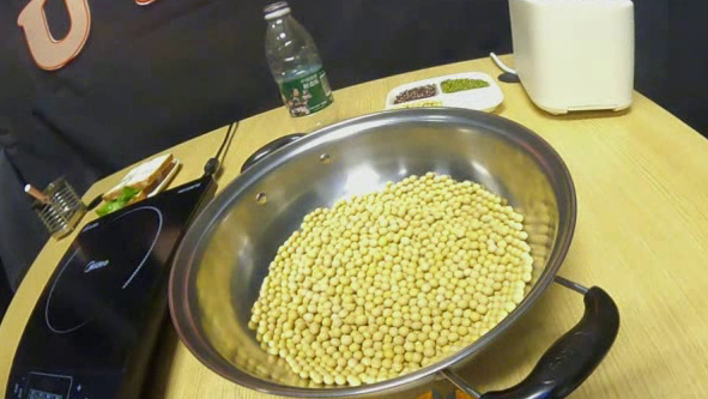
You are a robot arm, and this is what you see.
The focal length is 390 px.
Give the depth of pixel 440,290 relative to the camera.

21.3 cm or so.

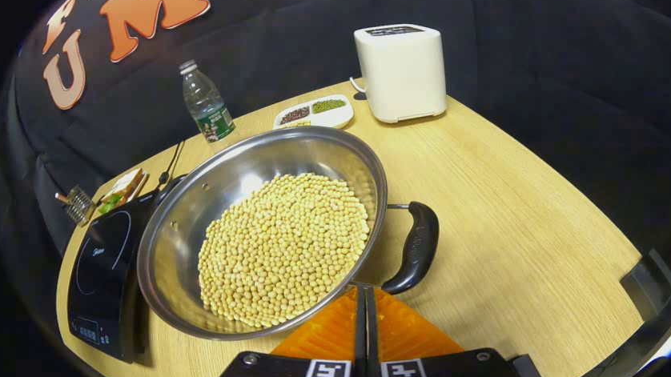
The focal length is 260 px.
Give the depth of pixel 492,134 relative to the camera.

28.6 cm or so.

